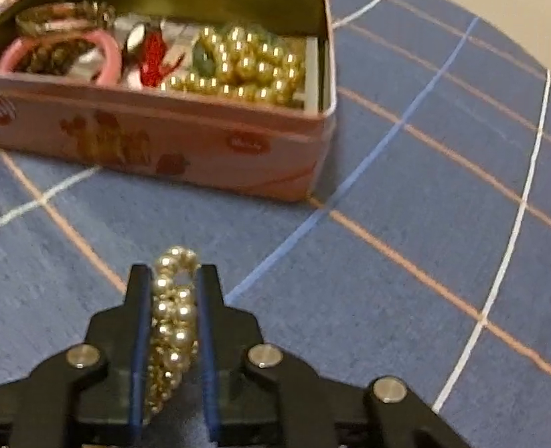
nearest pick (the surface at column 417, row 427, the surface at column 32, row 260): the surface at column 417, row 427
nearest pick (the surface at column 111, row 69, the surface at column 42, row 176): the surface at column 42, row 176
nearest pick (the surface at column 159, row 368, the surface at column 238, row 120): the surface at column 159, row 368
range to the surface at column 151, row 130: 0.16 m
distance the surface at column 151, row 130 to the surface at column 111, row 69: 0.07 m
distance the surface at column 159, row 368 to the surface at column 32, row 260: 0.08 m
